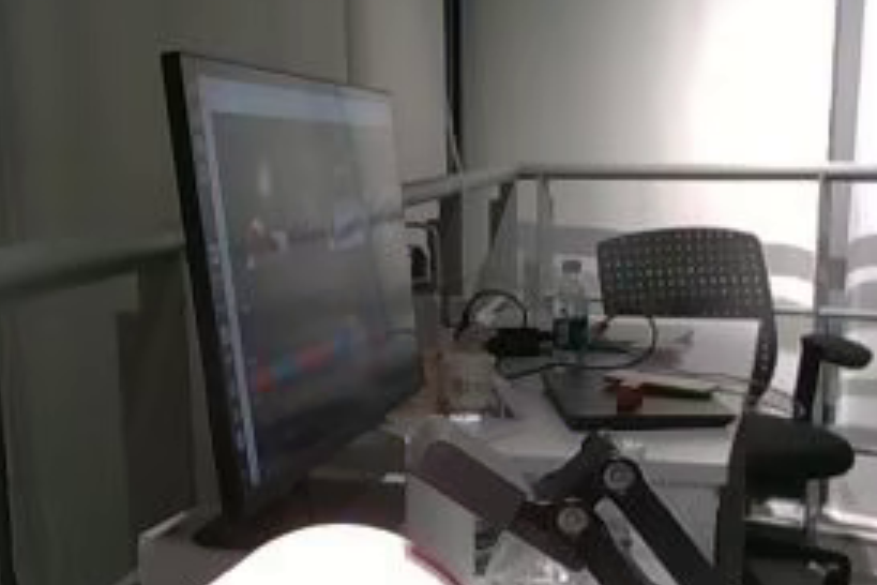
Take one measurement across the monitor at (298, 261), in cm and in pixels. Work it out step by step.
True size ≈ 36.9 cm
Opposite edges: (274, 71), (324, 457)
Size in pixels = sqrt((324 - 274)^2 + (457 - 71)^2) = 389 px
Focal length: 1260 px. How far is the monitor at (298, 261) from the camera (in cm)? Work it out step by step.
Distance from the camera = focal length * true size / size in pixels = 1260 * 36.9 / 389 = 119.5 cm
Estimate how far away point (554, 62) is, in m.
3.16
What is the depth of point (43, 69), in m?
1.38
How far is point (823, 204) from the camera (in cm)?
300.4
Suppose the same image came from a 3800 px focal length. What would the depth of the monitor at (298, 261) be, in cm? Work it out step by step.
Distance from the camera = focal length * true size / size in pixels = 3800 * 36.9 / 389 = 360.5 cm
